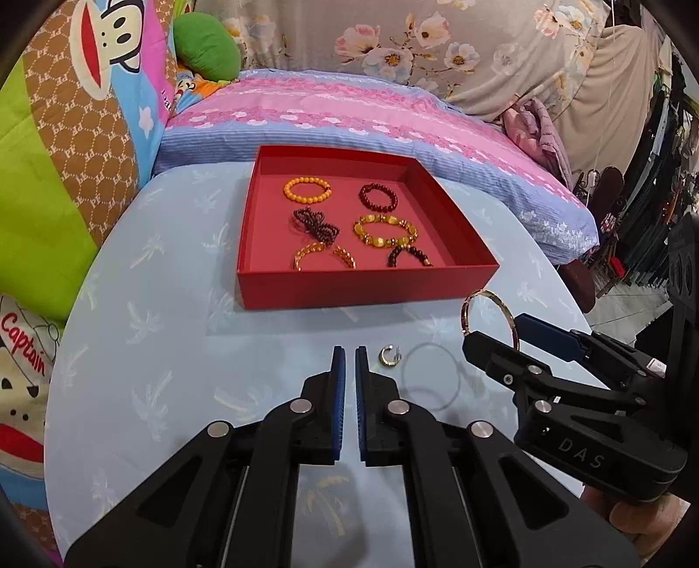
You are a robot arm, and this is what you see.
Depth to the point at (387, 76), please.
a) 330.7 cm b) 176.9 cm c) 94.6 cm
c)
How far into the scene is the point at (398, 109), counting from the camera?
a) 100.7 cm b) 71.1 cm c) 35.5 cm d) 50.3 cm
b)
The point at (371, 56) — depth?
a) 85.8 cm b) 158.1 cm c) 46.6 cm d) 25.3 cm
a)
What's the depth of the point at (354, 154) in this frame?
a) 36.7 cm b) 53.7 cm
a)
